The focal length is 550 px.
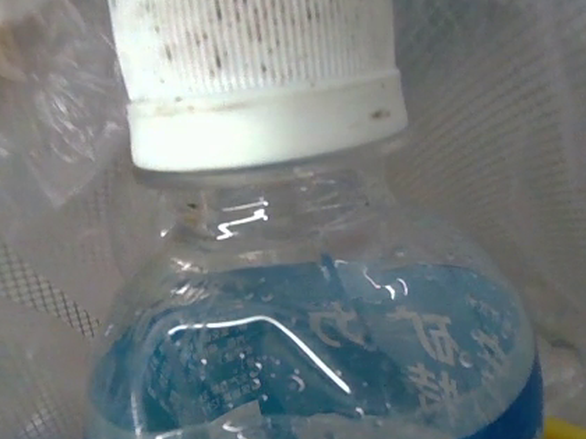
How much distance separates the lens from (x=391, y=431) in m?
0.052

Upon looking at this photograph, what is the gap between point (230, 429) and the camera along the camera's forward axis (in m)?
0.055

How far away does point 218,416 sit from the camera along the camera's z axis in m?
0.056

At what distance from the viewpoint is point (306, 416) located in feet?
0.179

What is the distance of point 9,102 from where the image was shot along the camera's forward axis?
128 millimetres

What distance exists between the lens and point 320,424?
54 mm

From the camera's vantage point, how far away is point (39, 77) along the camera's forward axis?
127 mm
